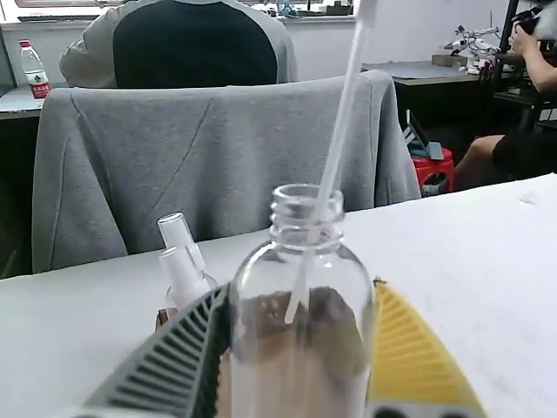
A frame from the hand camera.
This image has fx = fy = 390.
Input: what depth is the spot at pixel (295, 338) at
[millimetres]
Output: 100 mm
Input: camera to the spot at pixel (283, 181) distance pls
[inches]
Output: 21.9 in
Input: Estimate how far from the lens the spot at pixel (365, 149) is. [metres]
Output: 0.557 m
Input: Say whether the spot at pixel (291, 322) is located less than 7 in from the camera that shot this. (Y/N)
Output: Y
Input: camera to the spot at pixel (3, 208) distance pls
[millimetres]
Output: 1286 mm
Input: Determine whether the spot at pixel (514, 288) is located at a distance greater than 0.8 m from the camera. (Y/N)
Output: N
